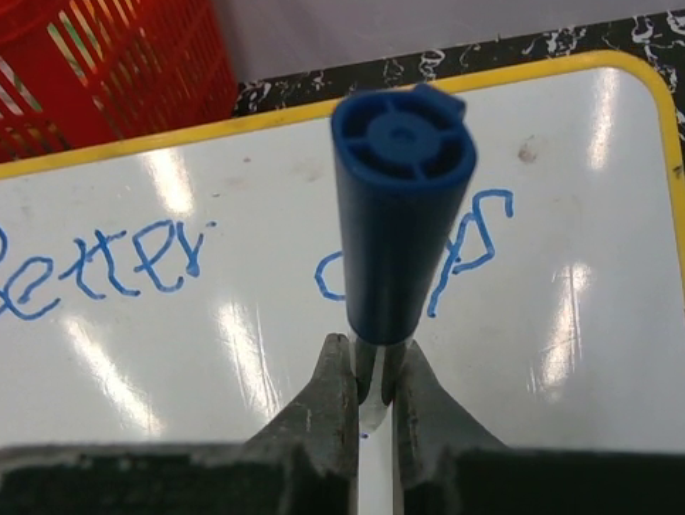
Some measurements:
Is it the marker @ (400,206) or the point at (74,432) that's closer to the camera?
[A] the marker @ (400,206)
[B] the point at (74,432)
A

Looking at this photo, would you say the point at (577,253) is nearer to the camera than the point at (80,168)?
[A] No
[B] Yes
B

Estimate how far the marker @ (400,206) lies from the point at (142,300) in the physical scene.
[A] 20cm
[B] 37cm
A

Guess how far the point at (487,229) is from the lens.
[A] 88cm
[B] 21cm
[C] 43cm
B

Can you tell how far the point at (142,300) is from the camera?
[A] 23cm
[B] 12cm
A

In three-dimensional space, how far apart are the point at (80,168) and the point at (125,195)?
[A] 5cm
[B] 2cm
B

